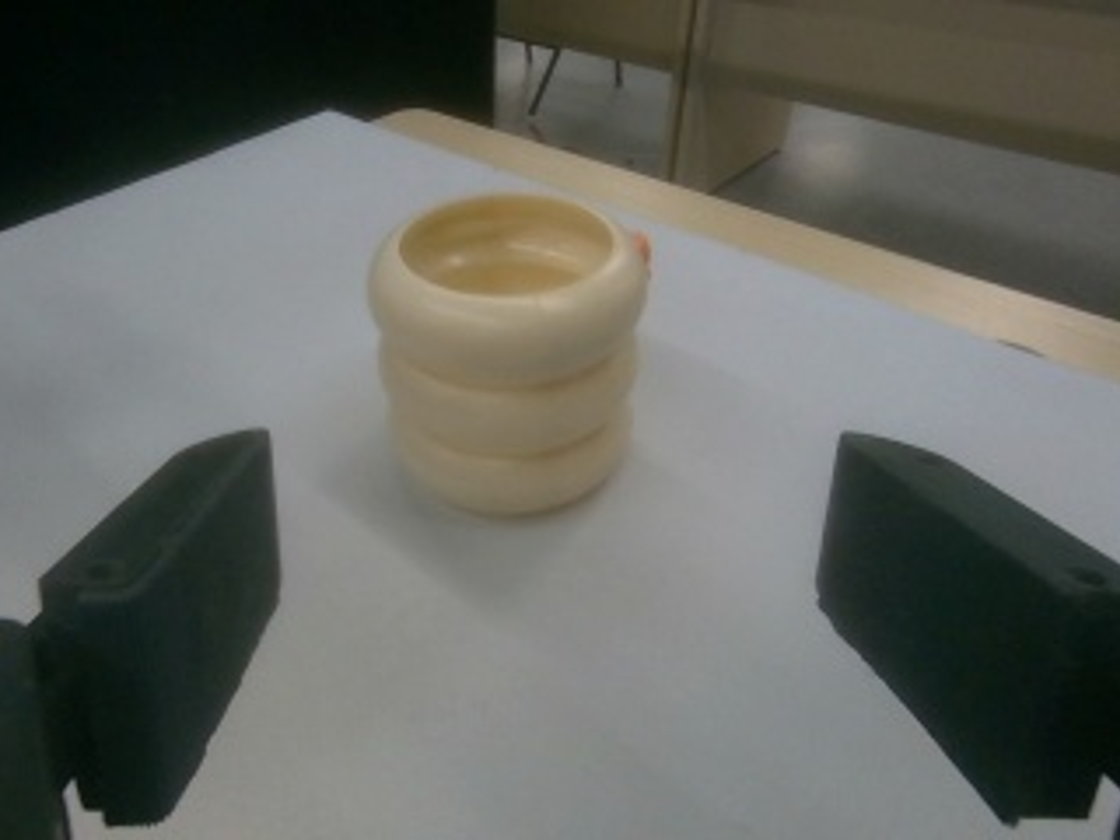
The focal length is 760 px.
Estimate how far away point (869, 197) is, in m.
2.045
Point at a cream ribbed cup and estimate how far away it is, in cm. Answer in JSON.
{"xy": [509, 274], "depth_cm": 31.8}
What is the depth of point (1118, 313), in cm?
164.2
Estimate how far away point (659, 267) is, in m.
0.455
